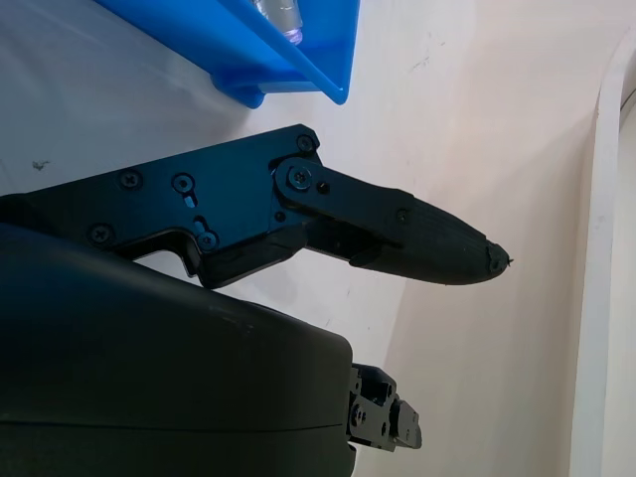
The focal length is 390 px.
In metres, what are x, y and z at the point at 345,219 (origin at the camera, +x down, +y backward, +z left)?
(-0.005, -0.087, -0.004)

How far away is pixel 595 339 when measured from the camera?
24.41 inches

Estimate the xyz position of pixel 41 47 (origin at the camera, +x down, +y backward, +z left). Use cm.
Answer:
(-8.1, -16.3, 12.0)

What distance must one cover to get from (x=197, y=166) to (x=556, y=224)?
102.2 cm

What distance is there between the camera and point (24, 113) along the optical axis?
6.27 inches

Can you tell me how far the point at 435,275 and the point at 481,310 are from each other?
90.4 cm

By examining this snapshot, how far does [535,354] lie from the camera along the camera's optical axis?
33.06 inches

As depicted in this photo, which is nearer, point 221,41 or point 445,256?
point 445,256

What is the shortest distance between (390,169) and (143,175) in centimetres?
47.8

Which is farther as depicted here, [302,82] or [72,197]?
[302,82]

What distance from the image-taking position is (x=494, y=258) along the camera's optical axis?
103 millimetres

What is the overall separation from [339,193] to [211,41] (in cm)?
15.4

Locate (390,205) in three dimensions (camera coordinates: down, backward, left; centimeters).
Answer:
(-0.8, -9.2, -1.5)

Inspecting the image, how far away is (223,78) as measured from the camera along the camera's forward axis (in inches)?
9.26

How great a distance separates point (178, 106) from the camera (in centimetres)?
22.3

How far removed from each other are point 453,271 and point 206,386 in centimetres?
6.4

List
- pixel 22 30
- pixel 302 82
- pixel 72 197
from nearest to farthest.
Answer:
pixel 72 197 → pixel 22 30 → pixel 302 82

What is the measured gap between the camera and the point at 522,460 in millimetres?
777

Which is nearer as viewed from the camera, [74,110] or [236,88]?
[74,110]

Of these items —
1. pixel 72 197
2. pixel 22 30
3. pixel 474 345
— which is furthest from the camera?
pixel 474 345

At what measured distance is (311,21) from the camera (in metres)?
0.253

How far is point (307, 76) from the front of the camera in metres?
0.209
